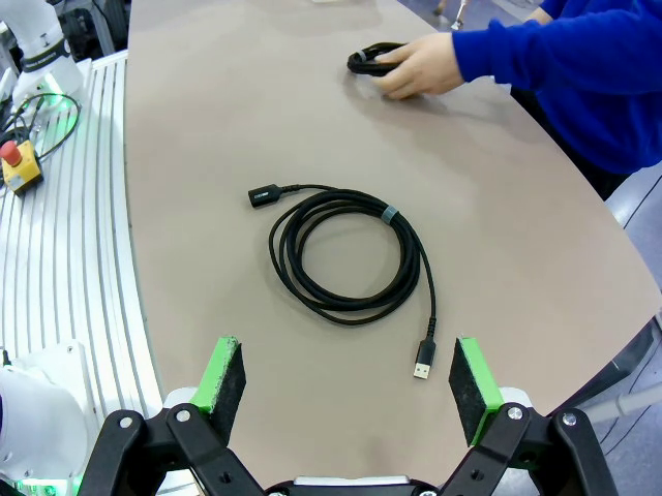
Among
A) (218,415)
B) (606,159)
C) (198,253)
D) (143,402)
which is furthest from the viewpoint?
(606,159)

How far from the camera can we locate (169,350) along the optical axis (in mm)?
309

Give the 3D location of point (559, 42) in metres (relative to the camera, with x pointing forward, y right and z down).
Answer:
(0.352, 0.279, -0.264)

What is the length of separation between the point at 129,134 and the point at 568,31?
1.928 feet

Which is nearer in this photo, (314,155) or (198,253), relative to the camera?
(198,253)

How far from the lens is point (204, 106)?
475 millimetres

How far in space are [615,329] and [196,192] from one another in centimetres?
51.3

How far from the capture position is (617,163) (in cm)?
53.4

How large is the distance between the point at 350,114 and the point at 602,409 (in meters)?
0.96

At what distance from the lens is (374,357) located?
322mm

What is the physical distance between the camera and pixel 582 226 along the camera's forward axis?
0.42 meters

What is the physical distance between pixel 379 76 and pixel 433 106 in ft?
0.30

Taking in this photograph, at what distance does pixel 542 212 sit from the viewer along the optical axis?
1.392ft

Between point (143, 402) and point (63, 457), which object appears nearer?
point (63, 457)

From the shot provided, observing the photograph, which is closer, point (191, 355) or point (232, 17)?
point (191, 355)

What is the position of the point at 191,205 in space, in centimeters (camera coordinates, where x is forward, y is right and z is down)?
(38.9, -15.4, -5.5)

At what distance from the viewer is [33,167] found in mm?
546

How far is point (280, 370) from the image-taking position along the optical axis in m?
0.31

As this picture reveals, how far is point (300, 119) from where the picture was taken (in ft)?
1.54

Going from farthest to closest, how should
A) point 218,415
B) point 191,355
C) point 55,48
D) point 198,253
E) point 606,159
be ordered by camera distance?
point 55,48 > point 606,159 > point 198,253 > point 191,355 > point 218,415

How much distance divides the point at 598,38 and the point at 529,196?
232 millimetres

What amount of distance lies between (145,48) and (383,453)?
0.74 metres

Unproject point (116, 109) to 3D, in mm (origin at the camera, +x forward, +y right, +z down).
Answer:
(688, -477, -323)
